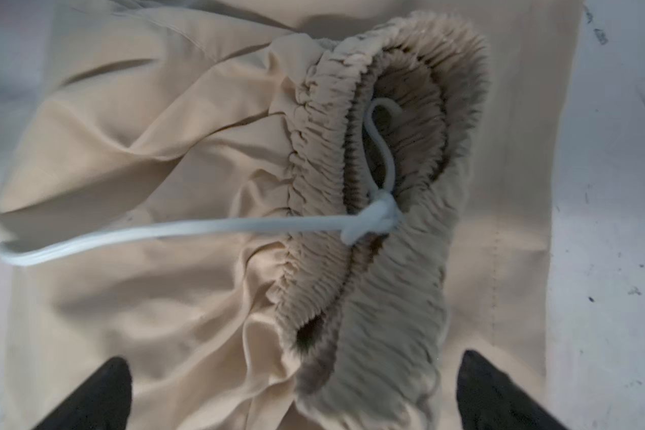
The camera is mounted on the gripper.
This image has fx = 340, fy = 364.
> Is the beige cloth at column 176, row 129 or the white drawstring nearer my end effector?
the white drawstring
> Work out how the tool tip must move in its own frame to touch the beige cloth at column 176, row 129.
left: 5.1 cm, up: 3.1 cm and forward: 9.4 cm
